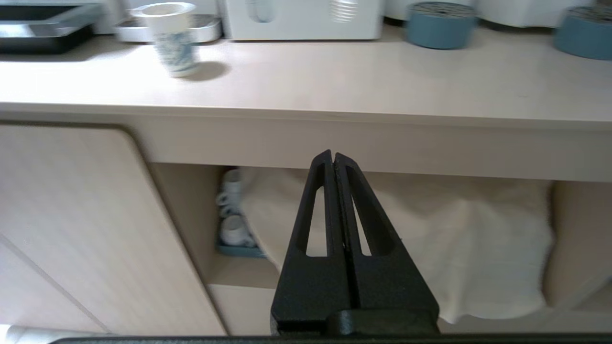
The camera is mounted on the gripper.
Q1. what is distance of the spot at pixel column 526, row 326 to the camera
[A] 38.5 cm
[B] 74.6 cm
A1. [B]

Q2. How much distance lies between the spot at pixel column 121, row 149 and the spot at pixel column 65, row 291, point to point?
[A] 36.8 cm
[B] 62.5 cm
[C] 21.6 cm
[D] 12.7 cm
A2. [B]

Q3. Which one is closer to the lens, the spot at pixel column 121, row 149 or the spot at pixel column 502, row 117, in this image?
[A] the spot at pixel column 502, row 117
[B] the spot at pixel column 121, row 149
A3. [A]

